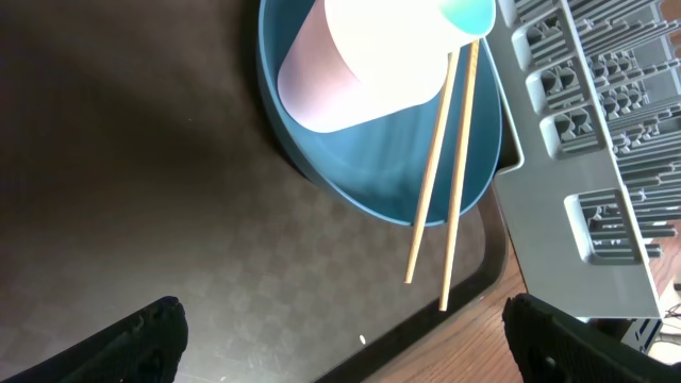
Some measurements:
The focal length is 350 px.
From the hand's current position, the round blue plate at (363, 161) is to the right.
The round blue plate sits 9.9 inches from the camera.
